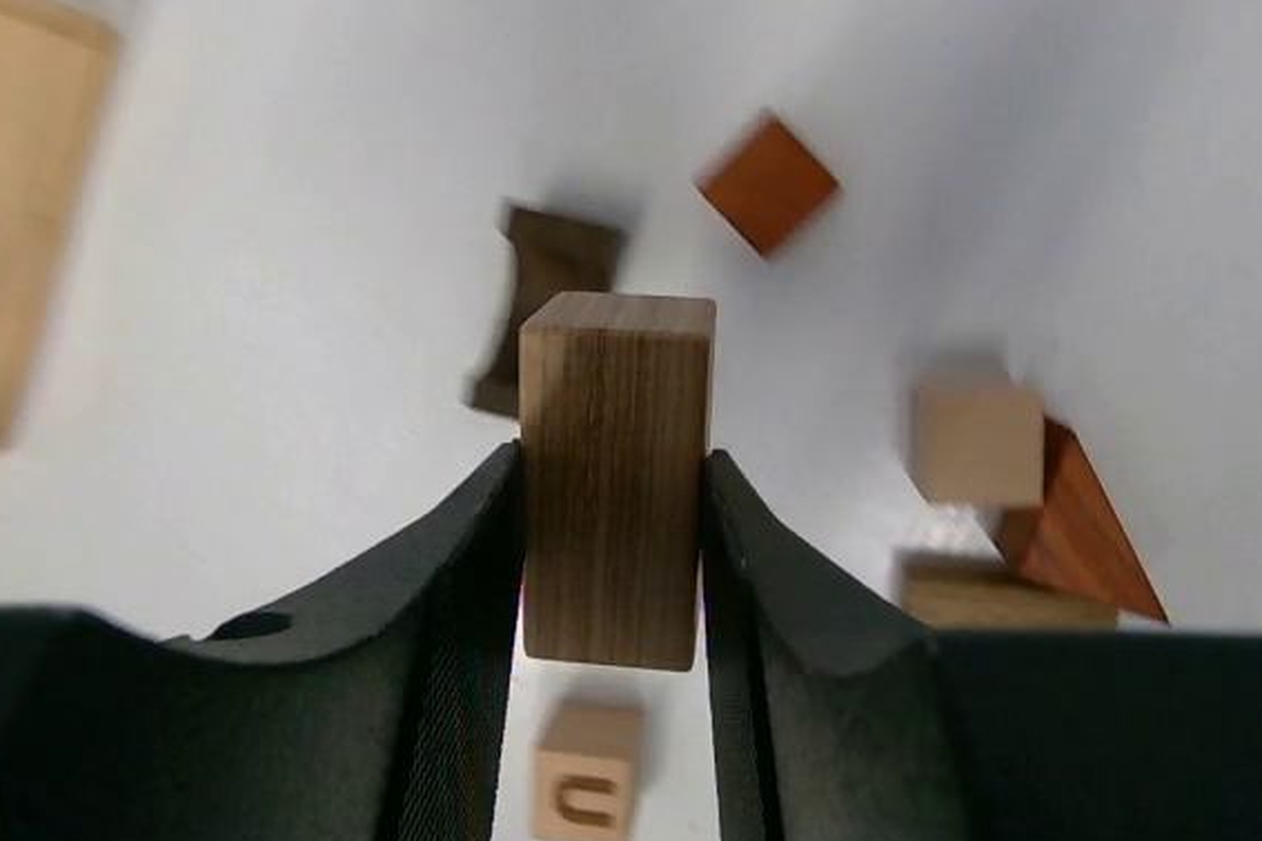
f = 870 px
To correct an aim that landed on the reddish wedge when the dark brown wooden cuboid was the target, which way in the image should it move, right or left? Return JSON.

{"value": "left"}

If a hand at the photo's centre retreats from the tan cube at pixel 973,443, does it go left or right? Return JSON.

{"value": "left"}

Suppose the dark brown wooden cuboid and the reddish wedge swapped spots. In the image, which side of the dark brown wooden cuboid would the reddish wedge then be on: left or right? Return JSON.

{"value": "left"}

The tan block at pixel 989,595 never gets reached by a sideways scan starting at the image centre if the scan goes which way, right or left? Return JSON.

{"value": "left"}

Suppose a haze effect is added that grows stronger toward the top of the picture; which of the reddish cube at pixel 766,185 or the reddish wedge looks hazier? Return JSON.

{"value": "the reddish cube"}

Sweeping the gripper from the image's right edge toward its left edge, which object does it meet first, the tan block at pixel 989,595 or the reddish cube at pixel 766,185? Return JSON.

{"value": "the tan block"}

